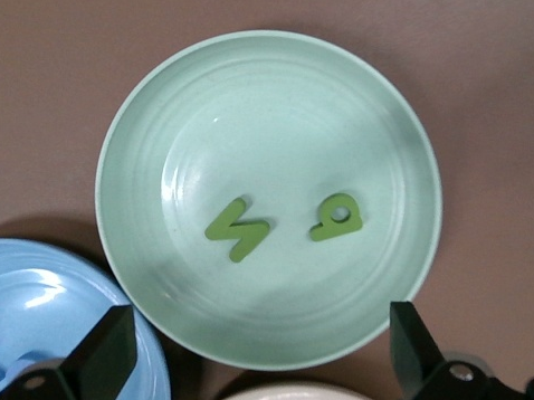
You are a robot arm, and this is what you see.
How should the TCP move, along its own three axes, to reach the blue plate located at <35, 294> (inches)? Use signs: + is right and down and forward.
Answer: -6.4, 2.0, 4.8
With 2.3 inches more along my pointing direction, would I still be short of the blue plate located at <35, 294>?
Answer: Yep.
